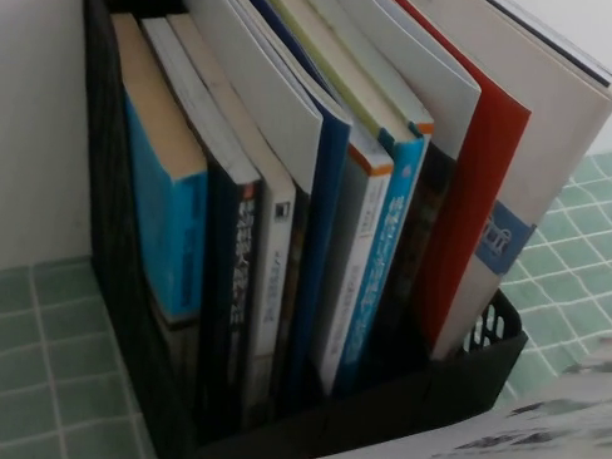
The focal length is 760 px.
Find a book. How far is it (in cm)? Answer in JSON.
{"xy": [168, 159], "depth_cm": 39.0}
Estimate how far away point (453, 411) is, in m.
0.584
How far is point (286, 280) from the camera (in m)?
0.430
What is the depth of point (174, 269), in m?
0.427
